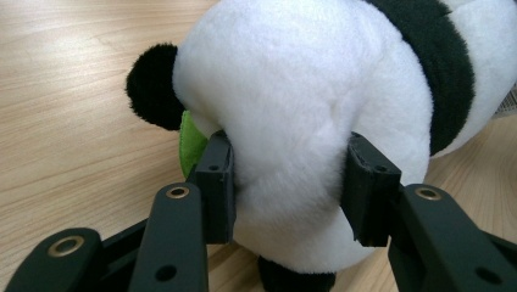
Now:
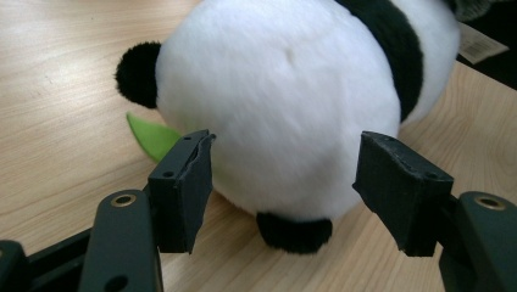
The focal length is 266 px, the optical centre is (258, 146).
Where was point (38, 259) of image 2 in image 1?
on the gripper
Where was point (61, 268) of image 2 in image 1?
on the gripper
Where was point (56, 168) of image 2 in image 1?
[22, 157]
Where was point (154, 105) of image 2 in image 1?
moved
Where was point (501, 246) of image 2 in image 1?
on the gripper
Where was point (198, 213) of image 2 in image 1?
on the gripper
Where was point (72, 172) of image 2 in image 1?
[40, 163]
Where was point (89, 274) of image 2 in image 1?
on the gripper
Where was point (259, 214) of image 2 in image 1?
moved
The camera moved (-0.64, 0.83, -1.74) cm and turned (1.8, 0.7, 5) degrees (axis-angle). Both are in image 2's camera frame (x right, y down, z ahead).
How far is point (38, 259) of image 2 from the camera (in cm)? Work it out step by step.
Same point in image 1: it moves with the camera, so can't triangulate
Estimated depth ≈ 5.9 cm
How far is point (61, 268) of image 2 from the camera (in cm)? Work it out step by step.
Same point in image 1: it moves with the camera, so can't triangulate
Estimated depth ≈ 6.0 cm
